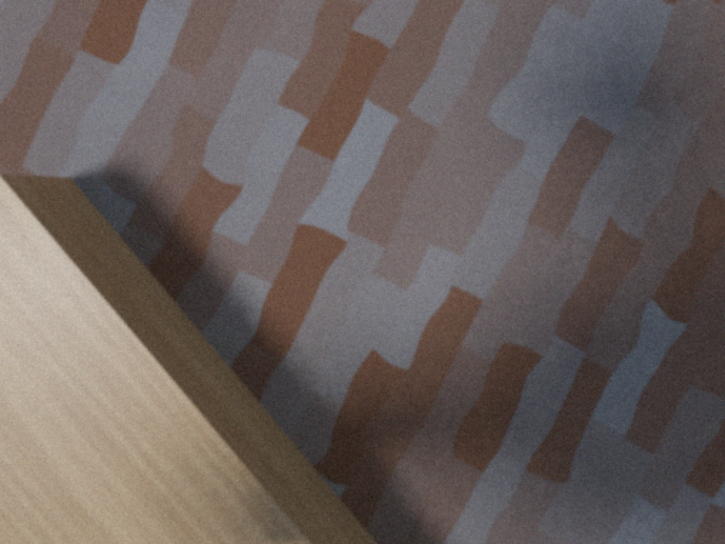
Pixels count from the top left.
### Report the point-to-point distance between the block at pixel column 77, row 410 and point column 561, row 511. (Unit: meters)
0.114

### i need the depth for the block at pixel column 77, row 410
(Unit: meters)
0.143

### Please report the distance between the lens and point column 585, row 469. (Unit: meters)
0.197

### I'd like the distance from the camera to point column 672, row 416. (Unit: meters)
0.197

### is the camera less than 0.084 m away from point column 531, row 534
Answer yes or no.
No

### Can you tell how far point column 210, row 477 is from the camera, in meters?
0.145

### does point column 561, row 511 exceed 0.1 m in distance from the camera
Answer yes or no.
Yes

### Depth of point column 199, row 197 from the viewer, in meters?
0.184

